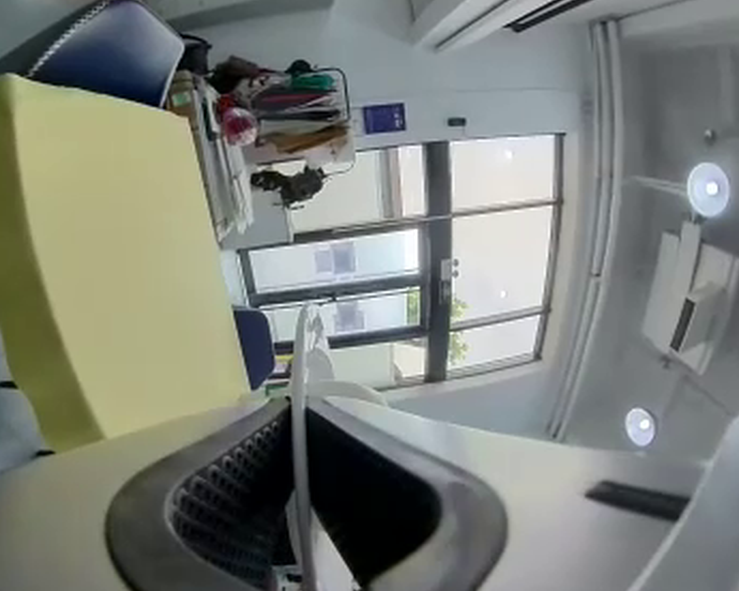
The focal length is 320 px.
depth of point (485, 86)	323 cm
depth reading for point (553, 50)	317 cm
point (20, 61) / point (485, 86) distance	405 cm
